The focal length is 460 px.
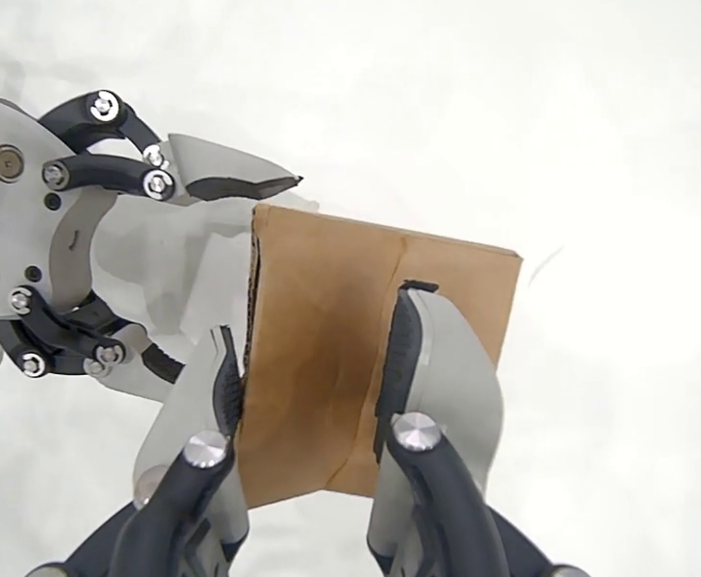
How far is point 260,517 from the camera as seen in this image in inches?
9.14

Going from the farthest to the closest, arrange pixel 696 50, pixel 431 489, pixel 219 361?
1. pixel 696 50
2. pixel 219 361
3. pixel 431 489

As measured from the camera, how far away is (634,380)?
22.3cm

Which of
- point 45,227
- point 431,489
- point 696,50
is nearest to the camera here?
point 431,489

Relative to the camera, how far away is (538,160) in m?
0.222

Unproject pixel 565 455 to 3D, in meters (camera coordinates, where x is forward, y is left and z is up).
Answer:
(0.225, -0.105, -0.083)

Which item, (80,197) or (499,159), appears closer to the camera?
(80,197)

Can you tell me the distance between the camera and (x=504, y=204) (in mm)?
223

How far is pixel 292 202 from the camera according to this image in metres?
0.226

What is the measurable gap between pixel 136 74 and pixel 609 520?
32.4 cm

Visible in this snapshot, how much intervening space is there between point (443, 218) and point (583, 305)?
0.258ft

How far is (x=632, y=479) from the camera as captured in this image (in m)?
0.224

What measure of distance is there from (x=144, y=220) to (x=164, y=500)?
18.5 centimetres

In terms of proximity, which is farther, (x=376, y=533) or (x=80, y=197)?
(x=80, y=197)

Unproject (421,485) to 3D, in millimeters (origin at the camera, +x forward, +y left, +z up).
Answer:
(77, -11, -34)

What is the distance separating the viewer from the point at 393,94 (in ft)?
0.734

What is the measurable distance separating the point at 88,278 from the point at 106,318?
0.69 inches

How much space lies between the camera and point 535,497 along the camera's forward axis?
22.6 cm

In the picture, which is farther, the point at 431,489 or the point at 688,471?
the point at 688,471

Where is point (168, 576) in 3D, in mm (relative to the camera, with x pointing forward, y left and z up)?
(61, 27, -42)

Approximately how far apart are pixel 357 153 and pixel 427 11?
7.2 centimetres

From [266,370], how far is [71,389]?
0.172 metres

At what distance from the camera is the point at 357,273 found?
0.123m
